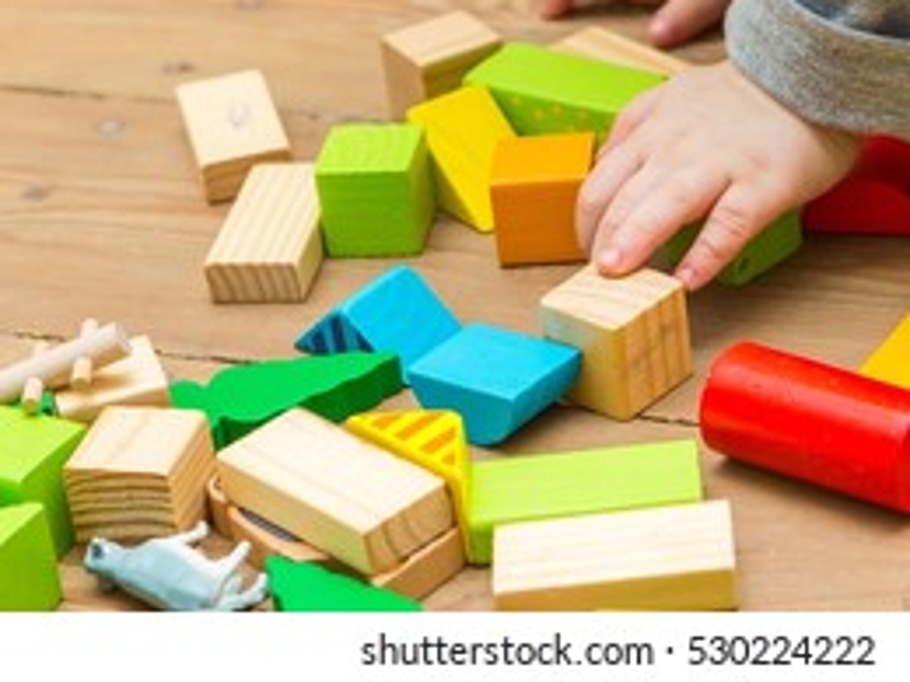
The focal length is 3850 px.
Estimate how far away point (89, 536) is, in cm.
89.6
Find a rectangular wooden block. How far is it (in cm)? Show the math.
Position in the image: (621, 561)
Opposite edges: (495, 568), (736, 557)
Size in the image = √((736 - 495)² + (568 - 557)²) = 241 px
Real size ≈ 5.4 cm
Distance = focal length × real size / size in the image = 3850 × 5.4 / 241 = 86.3 cm
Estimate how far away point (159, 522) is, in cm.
89.0
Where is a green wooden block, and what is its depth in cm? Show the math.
Position in the image: (579, 484)
Opposite edges: (467, 515), (698, 463)
Size in the image = √((698 - 467)² + (515 - 463)²) = 237 px
Real size ≈ 5.4 cm
Distance = focal length × real size / size in the image = 3850 × 5.4 / 237 = 87.7 cm
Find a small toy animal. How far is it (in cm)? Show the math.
Position in the image: (176, 571)
Opposite edges: (85, 557), (264, 589)
Size in the image = √((264 - 85)² + (589 - 557)²) = 182 px
Real size ≈ 4.1 cm
Distance = focal length × real size / size in the image = 3850 × 4.1 / 182 = 86.7 cm
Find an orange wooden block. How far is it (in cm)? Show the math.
Position in the image: (540, 197)
Opposite edges: (523, 264), (551, 134)
Size in the image = √((551 - 523)² + (264 - 134)²) = 133 px
Real size ≈ 3.4 cm
Distance = focal length × real size / size in the image = 3850 × 3.4 / 133 = 98.4 cm
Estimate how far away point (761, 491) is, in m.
0.899
